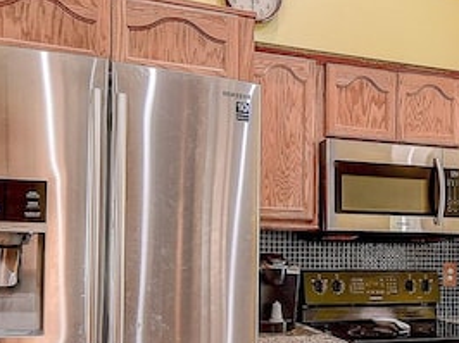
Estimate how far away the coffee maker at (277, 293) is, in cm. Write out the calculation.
Edge pixels: (279, 254), (279, 333)
Physical size ≈ 33.7 cm
Size in pixels = 333 − 254 = 79 px
Focal length ≈ 580 px
Depth = focal length × physical size ÷ size in pixels = 580 × 33.7 ÷ 79 = 247.4 cm
